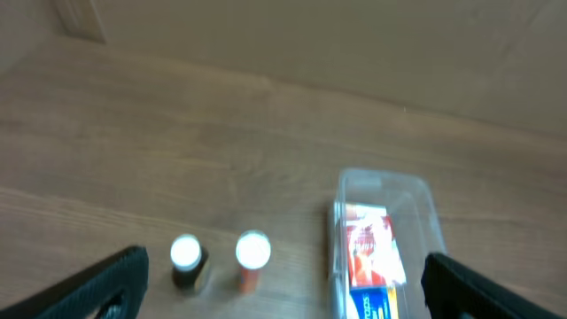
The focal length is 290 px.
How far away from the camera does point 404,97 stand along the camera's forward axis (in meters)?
0.648

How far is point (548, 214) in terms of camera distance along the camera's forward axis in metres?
0.540

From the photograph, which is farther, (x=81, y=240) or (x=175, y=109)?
(x=175, y=109)

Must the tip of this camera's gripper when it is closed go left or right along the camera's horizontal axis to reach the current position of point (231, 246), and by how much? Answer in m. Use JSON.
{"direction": "left", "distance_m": 0.077}

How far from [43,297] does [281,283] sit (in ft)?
1.226

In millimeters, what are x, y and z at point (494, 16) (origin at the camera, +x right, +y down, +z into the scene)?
(362, -249, 491)

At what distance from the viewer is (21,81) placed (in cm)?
54.2

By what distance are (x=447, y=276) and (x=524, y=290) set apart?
1.715 feet

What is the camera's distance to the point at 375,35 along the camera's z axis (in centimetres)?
54.6

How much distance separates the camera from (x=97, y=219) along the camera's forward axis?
416mm

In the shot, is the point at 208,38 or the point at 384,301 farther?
the point at 208,38

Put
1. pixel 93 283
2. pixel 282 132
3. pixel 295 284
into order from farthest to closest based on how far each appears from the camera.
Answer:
pixel 282 132
pixel 295 284
pixel 93 283

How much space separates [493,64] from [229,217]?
58.0 centimetres

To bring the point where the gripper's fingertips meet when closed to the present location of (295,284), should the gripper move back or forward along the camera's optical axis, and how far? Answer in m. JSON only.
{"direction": "forward", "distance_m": 0.309}

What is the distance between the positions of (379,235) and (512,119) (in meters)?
0.518

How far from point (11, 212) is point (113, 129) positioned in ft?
0.606

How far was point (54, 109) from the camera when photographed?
515 mm

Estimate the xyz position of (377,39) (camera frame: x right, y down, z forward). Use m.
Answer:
(0.179, -0.233, 0.551)

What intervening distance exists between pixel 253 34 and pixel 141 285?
0.565 meters

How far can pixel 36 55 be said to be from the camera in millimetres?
585

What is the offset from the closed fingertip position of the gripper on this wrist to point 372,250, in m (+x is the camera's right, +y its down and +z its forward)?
(0.114, 0.083, 0.277)

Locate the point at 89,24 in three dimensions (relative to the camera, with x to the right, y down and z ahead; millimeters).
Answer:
(-416, -289, 604)

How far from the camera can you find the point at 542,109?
62.3cm

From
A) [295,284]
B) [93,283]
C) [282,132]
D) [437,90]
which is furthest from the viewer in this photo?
[437,90]

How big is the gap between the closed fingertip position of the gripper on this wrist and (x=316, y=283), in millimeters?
347

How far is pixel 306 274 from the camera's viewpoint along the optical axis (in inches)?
16.29

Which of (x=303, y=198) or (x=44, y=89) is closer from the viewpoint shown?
(x=303, y=198)
